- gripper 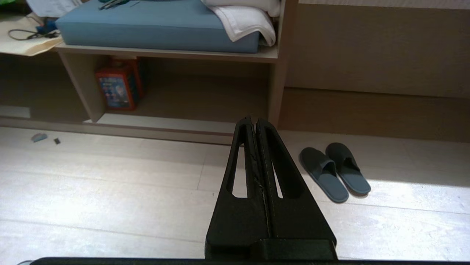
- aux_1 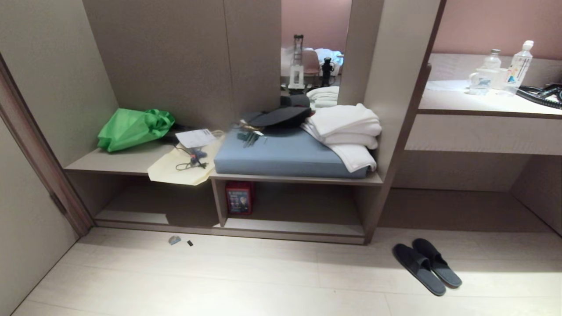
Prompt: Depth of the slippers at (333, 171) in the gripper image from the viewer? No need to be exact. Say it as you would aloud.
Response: ninety-four centimetres

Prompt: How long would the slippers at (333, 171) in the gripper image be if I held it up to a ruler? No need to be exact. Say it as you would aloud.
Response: twenty-six centimetres

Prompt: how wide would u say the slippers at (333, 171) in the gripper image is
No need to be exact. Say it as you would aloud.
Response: ten centimetres

